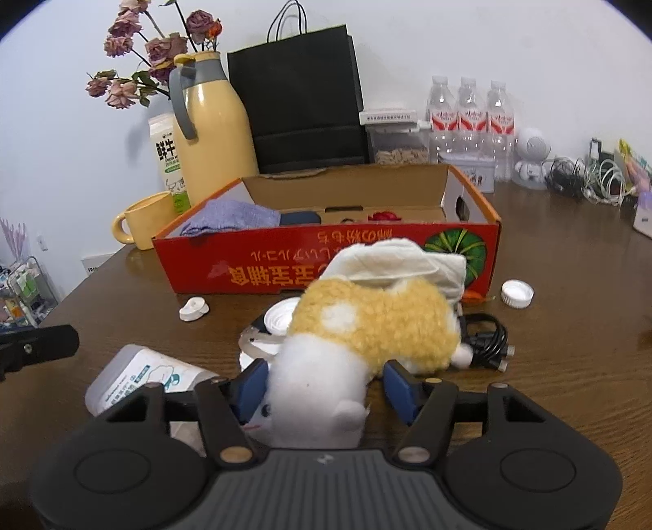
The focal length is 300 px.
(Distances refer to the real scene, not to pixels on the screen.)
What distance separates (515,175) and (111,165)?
1136 mm

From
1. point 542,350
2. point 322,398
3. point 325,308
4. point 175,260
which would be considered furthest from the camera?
point 175,260

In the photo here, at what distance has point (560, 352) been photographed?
0.175 metres

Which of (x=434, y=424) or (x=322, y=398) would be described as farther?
(x=322, y=398)

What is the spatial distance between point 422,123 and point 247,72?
0.348 metres

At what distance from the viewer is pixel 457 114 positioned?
0.485 meters

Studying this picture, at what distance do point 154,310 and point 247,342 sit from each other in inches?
6.25

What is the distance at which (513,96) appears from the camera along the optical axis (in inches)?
17.92

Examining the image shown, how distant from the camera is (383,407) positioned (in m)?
0.170

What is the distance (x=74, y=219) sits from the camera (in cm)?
88.8

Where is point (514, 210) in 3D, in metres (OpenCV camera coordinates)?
(0.302, -0.135, 0.405)

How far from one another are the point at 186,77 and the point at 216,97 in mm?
70

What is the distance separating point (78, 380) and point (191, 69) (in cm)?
46.0

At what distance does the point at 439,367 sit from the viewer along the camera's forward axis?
16.0 cm

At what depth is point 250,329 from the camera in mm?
232

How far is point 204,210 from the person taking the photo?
0.339 meters

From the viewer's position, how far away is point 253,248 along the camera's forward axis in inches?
9.94

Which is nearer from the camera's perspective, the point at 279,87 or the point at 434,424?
the point at 434,424

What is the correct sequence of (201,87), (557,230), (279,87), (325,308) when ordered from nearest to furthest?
1. (325,308)
2. (557,230)
3. (201,87)
4. (279,87)

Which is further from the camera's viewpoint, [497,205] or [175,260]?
[497,205]

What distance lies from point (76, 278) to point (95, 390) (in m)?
1.423

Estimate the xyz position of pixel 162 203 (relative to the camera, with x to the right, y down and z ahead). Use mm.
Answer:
(-273, -151, 436)

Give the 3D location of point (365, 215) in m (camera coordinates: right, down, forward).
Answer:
(0.056, -0.112, 0.423)
